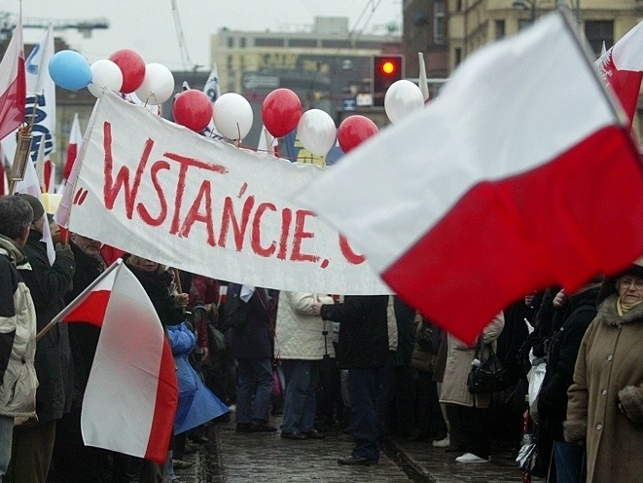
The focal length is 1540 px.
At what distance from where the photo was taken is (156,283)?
391 inches

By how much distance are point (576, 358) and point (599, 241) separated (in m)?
4.14

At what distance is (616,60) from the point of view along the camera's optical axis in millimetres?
10048

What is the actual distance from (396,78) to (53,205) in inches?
337

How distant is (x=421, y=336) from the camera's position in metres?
14.9

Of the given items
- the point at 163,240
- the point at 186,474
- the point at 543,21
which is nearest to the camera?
the point at 543,21

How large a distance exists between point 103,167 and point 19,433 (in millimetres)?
1616

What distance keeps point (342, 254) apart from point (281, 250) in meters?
0.38

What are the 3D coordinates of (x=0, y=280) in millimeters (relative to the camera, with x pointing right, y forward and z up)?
(-1612, 7705, -198)

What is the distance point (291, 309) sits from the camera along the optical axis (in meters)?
15.1

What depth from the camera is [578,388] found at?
8340 mm

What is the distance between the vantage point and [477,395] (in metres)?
13.1

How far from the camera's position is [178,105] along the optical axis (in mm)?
10123

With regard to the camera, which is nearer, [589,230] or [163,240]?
[589,230]

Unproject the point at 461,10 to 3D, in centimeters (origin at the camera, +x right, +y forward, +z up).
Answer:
(620, 6798, 1022)

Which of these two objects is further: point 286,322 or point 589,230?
point 286,322

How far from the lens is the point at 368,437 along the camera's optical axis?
505 inches

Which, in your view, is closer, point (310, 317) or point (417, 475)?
point (417, 475)

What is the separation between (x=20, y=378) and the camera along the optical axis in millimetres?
7986

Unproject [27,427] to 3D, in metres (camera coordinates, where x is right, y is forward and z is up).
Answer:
(-1.67, 8.73, -1.06)

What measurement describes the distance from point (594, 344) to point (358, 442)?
500 centimetres

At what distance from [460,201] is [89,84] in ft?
17.7

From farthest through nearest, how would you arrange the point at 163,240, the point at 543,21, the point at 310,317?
1. the point at 310,317
2. the point at 163,240
3. the point at 543,21
